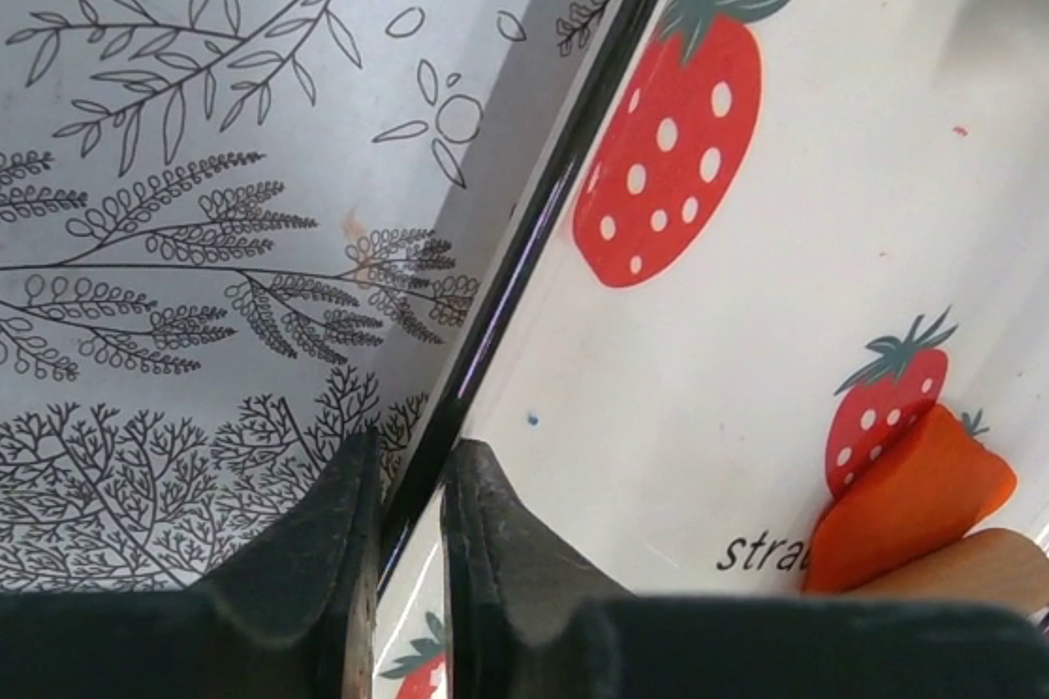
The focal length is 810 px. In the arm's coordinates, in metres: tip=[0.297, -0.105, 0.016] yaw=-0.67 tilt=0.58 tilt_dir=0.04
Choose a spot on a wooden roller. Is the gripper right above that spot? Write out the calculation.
Wooden roller: at (989, 568)
Where the gripper would land: (407, 437)
Offset right in the image ≈ 0.202 m
Offset up in the image ≈ -0.103 m
Image right, in the arm's axes = (cos(yaw), sin(yaw)) = (cos(-0.67), sin(-0.67)) = (0.784, -0.621)
Image up, in the arm's axes = (-sin(yaw), cos(yaw)) = (0.621, 0.784)
Move = offset right * image right + offset up * image up = 0.202 * (0.784, -0.621) + (-0.103) * (0.621, 0.784) = (0.094, -0.206) m
Target = tip + move = (0.297, -0.105) + (0.094, -0.206) = (0.391, -0.311) m
Distance to move = sqrt(0.094^2 + (-0.206)^2) = 0.226 m
Lined up (within 0.02 m)? 0.226 >= 0.02, so no
